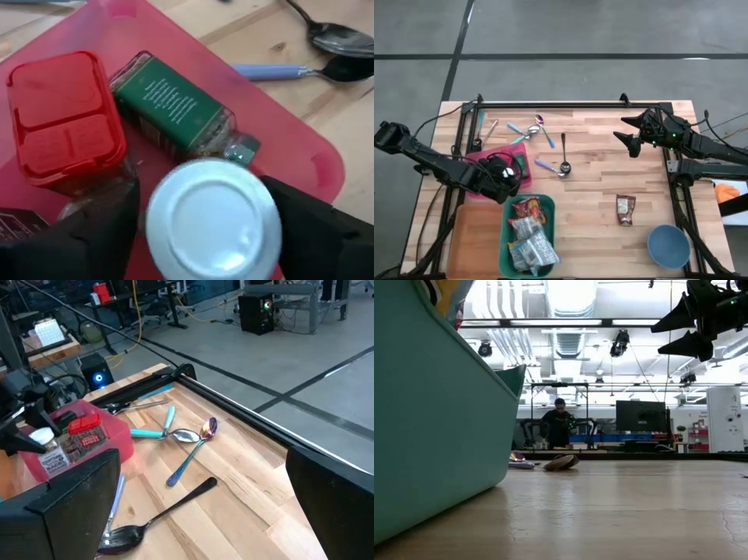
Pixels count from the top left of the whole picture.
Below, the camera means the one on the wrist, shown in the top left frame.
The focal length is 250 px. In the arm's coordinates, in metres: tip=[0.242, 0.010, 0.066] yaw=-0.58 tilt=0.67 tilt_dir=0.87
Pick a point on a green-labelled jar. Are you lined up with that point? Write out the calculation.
Green-labelled jar: at (174, 105)
Where the gripper would land if lowered straight down: (199, 186)
Offset right in the picture: about -0.008 m
Offset up in the picture: about 0.058 m
Picture right, in the arm's axes = (cos(yaw), sin(yaw)) = (cos(-0.58), sin(-0.58)) = (0.836, -0.548)
Picture up, in the arm's axes = (-sin(yaw), cos(yaw)) = (0.548, 0.836)
Move = offset right * picture right + offset up * picture up = -0.008 * (0.836, -0.548) + 0.058 * (0.548, 0.836) = (0.025, 0.053) m
New position = tip + move = (0.242, 0.010) + (0.025, 0.053) = (0.267, 0.063) m
Length of the move = sqrt(0.025^2 + 0.053^2) = 0.059 m
Lined up (within 0.02 m)? 0.059 >= 0.02, so no
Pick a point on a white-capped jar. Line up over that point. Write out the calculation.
White-capped jar: at (213, 222)
Where the gripper would land if lowered straight down: (199, 186)
Offset right in the picture: about -0.001 m
Offset up in the picture: about -0.015 m
Picture right, in the arm's axes = (cos(yaw), sin(yaw)) = (cos(-0.58), sin(-0.58)) = (0.836, -0.548)
Picture up, in the arm's axes = (-sin(yaw), cos(yaw)) = (0.548, 0.836)
Move = offset right * picture right + offset up * picture up = -0.001 * (0.836, -0.548) + (-0.015) * (0.548, 0.836) = (-0.009, -0.012) m
New position = tip + move = (0.242, 0.010) + (-0.009, -0.012) = (0.233, -0.002) m
Length of the move = sqrt((-0.009)^2 + (-0.012)^2) = 0.015 m
Lined up before moving (within 0.02 m)? 0.015 < 0.02, so yes
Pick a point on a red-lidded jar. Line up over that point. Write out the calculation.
Red-lidded jar: at (65, 117)
Where the gripper would land if lowered straight down: (199, 186)
Offset right in the picture: about -0.060 m
Offset up in the picture: about 0.031 m
Picture right, in the arm's axes = (cos(yaw), sin(yaw)) = (cos(-0.58), sin(-0.58)) = (0.836, -0.548)
Picture up, in the arm's axes = (-sin(yaw), cos(yaw)) = (0.548, 0.836)
Move = offset right * picture right + offset up * picture up = -0.060 * (0.836, -0.548) + 0.031 * (0.548, 0.836) = (-0.033, 0.059) m
New position = tip + move = (0.242, 0.010) + (-0.033, 0.059) = (0.209, 0.069) m
Length of the move = sqrt((-0.033)^2 + 0.059^2) = 0.068 m
Lined up before moving (within 0.02 m)? 0.068 >= 0.02, so no
